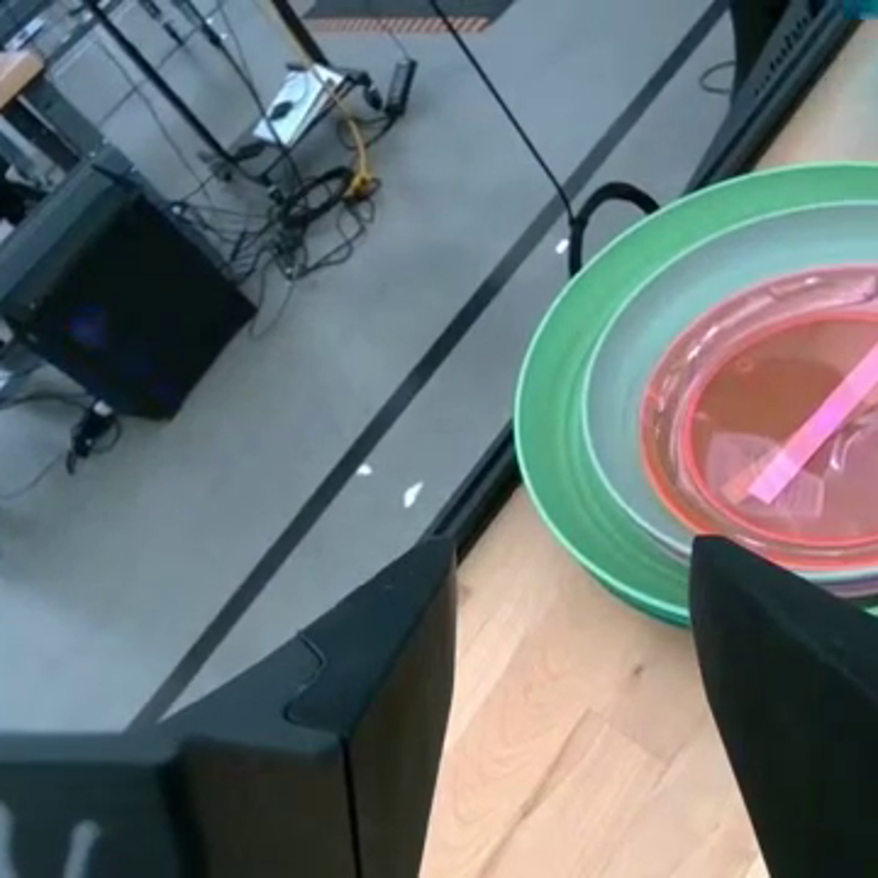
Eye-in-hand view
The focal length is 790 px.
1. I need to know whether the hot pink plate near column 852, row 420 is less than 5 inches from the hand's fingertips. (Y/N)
N.
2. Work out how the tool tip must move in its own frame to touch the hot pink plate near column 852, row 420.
Right 5.4 inches; down 1.9 inches; forward 8.6 inches.
